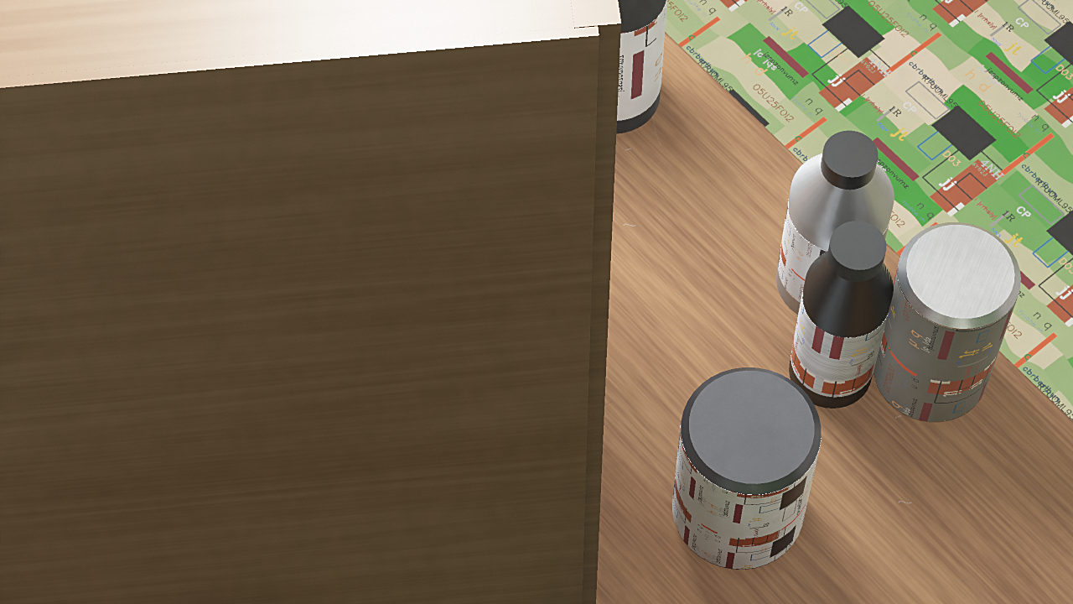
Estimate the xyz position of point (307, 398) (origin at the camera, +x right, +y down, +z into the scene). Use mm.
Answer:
(-91, 38, 972)

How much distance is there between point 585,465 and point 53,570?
0.810 ft

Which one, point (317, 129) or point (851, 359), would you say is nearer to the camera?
point (317, 129)

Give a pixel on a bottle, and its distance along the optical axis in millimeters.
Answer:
(842,317), 1315 millimeters

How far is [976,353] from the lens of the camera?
52.26 inches

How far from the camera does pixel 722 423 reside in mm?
1281

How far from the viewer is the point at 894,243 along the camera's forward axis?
8.216 ft

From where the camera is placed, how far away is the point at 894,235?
2.509 meters

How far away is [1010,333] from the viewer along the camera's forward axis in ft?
8.050

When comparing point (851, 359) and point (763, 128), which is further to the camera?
point (763, 128)

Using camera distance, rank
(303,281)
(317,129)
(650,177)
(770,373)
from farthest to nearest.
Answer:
(650,177)
(770,373)
(303,281)
(317,129)

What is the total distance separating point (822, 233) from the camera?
4.427 ft

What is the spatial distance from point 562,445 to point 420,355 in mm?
109

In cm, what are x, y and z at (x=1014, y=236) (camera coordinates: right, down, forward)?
(49.2, -6.7, 250.7)

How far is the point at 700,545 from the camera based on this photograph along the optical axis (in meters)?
1.346

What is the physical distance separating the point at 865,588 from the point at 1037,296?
1178 mm

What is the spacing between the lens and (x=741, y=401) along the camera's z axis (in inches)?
50.68

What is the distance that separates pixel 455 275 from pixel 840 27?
179.6cm
